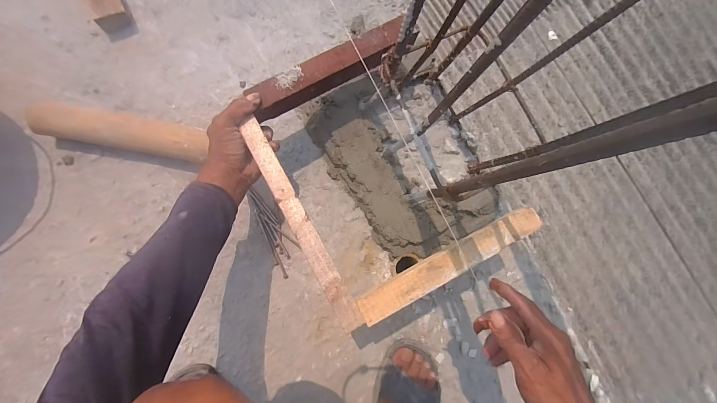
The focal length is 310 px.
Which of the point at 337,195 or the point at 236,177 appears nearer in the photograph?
the point at 236,177

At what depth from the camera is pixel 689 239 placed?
1.642m

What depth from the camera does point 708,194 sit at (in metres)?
1.720

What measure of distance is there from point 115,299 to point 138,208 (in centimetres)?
31.1

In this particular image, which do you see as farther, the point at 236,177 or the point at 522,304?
the point at 236,177

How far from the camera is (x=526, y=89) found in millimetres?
1612

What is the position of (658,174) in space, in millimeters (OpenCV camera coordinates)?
(1573, -142, 1646)

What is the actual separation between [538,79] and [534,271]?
140.6 centimetres

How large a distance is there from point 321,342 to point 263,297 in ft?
0.420

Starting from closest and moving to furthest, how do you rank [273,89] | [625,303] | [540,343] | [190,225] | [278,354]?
[540,343], [190,225], [273,89], [278,354], [625,303]

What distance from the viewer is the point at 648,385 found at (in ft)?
4.809

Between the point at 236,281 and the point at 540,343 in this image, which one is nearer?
the point at 540,343

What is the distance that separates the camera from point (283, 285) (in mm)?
552

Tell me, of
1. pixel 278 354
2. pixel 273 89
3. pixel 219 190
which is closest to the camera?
pixel 219 190

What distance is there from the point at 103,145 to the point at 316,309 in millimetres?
453

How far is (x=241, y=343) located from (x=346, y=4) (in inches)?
25.25

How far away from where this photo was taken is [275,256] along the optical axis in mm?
553

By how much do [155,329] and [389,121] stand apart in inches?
18.51

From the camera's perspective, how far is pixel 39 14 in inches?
22.48

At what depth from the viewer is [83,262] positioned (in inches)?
21.03

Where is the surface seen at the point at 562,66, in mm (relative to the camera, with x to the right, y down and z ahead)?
(1063, -703, 1637)

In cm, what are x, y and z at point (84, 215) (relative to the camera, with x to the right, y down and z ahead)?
(-46.7, 2.3, 53.6)

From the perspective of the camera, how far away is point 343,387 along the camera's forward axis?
55.3cm
